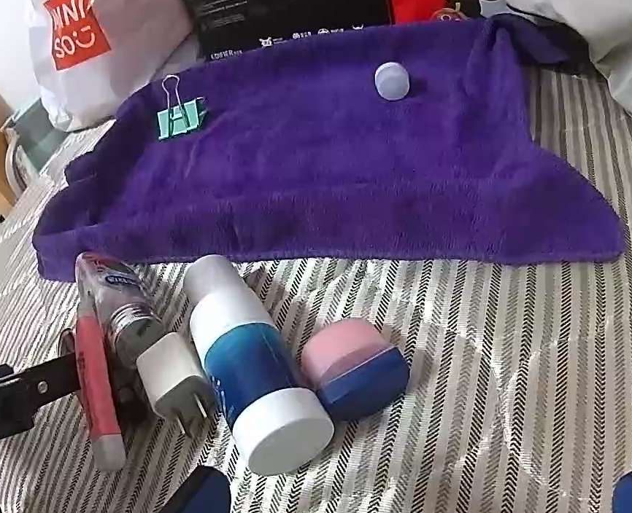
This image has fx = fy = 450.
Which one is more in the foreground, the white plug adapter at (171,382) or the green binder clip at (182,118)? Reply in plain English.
Between the white plug adapter at (171,382) and the green binder clip at (182,118), the one that comes first in depth is the white plug adapter.
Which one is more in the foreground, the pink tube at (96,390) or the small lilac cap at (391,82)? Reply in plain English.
Between the pink tube at (96,390) and the small lilac cap at (391,82), the one that comes first in depth is the pink tube.
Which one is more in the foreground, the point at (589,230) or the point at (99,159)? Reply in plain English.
Between the point at (589,230) and the point at (99,159), the one that comes first in depth is the point at (589,230).
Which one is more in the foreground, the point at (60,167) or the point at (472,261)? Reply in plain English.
Between the point at (60,167) and the point at (472,261), the one that comes first in depth is the point at (472,261).
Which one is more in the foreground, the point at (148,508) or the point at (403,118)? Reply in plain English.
Between the point at (148,508) and the point at (403,118), the one that comes first in depth is the point at (148,508).
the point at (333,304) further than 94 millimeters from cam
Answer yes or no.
Yes.
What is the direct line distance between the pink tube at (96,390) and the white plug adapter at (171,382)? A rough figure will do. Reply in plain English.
The straight-line distance between the pink tube at (96,390) and the white plug adapter at (171,382) is 38 millimeters.
